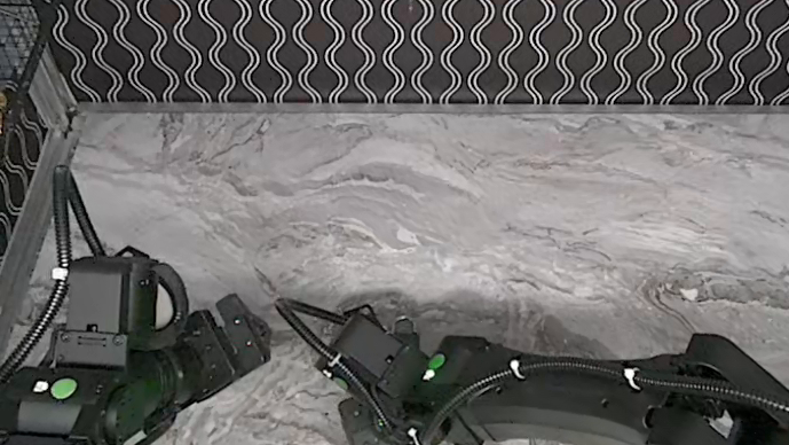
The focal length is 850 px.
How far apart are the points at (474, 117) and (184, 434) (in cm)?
57.8
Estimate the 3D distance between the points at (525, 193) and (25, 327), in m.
0.635
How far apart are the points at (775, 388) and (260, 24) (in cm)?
83.7
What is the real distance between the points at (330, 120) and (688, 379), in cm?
76.2
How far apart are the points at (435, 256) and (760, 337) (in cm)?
39.5
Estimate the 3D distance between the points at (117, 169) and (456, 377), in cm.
67.5
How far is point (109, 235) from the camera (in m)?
1.093
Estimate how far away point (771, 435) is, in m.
0.549
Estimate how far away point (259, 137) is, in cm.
119.2
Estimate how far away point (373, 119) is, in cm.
121.9
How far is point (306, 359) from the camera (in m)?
0.712
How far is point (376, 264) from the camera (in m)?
1.057
